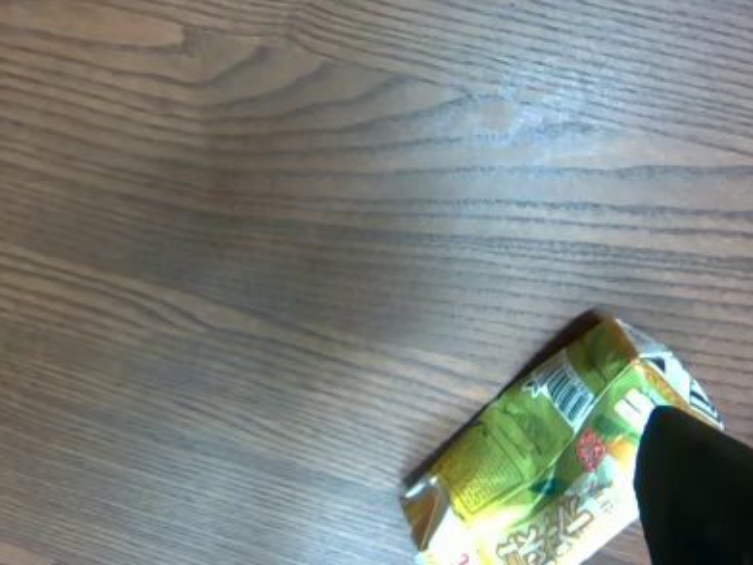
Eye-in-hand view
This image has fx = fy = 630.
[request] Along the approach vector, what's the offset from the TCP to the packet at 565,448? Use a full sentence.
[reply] The packet at 565,448 lies ahead of the gripper tips, along the gripper axis, by 11.6 cm.
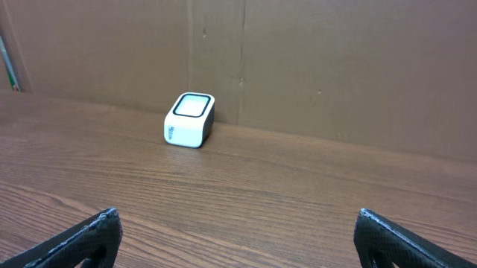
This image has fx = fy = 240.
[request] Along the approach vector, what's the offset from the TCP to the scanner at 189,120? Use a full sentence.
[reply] The scanner at 189,120 lies ahead of the gripper tips, along the gripper axis, by 41.4 cm.
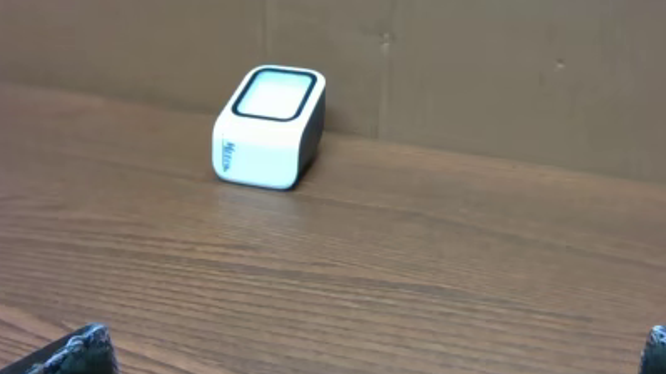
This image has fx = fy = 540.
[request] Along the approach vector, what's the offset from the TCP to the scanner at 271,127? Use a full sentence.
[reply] The scanner at 271,127 lies ahead of the gripper tips, along the gripper axis, by 41.4 cm.
